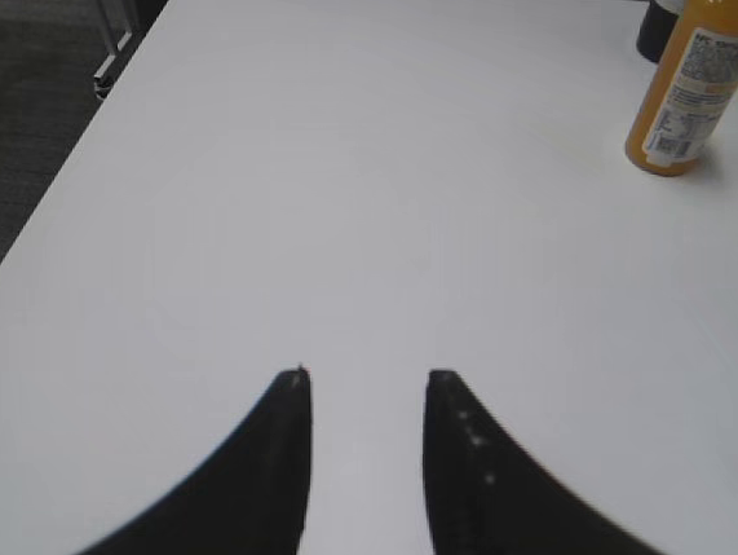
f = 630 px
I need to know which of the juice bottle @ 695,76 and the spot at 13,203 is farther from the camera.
spot at 13,203
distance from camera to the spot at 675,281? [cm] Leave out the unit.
42.7
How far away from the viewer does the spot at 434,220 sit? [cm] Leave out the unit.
46.5
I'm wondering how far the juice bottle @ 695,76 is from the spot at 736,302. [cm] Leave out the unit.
14.8
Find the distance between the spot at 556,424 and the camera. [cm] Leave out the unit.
36.9
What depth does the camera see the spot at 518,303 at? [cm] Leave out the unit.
41.9
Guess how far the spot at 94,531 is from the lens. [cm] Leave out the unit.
33.8
